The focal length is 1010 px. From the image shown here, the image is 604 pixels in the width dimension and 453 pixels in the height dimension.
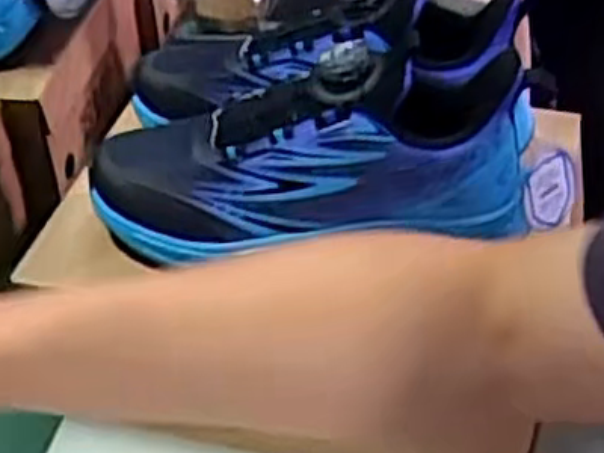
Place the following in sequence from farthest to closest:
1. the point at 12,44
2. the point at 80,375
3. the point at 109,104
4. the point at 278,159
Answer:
the point at 109,104 → the point at 12,44 → the point at 278,159 → the point at 80,375

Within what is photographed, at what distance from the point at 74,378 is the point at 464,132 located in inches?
10.04

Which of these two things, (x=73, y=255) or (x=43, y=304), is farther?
(x=73, y=255)

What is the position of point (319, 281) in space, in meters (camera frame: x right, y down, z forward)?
(0.007, 0.023, 0.422)

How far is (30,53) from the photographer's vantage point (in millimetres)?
851

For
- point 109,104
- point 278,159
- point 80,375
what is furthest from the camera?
point 109,104

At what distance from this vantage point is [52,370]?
0.389 meters

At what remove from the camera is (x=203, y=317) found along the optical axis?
1.351 ft

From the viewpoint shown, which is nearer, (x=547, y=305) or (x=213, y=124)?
(x=547, y=305)

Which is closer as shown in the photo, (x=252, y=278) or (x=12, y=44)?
(x=252, y=278)

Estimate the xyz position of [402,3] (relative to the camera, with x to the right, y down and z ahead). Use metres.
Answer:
(0.060, -0.132, 0.603)

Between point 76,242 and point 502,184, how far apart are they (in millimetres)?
254

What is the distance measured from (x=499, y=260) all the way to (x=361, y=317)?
2.48 inches

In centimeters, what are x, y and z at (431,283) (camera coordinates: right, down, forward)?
(5.4, 2.4, 41.9)

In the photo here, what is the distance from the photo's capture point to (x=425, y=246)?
43.3cm

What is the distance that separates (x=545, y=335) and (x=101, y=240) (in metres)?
0.301

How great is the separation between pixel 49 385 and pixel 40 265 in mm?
216

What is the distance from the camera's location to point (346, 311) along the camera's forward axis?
1.372 feet

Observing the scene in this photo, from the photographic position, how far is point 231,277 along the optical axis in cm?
42.2

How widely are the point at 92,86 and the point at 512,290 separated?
57.9 cm

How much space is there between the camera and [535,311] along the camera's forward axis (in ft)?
1.346

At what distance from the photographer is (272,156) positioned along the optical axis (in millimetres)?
553

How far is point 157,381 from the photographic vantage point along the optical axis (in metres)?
0.408
